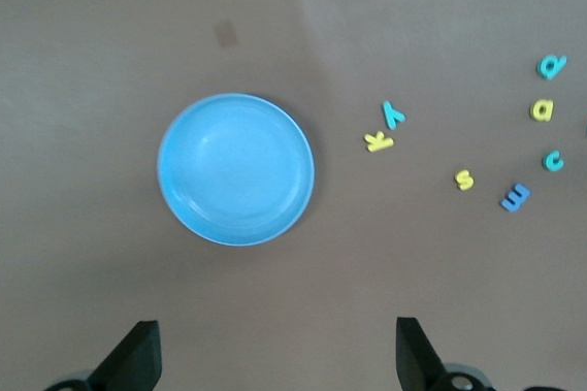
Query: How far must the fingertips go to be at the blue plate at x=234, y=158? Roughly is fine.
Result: Approximately 0.38 metres.
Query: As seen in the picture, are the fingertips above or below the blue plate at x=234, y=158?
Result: Below.
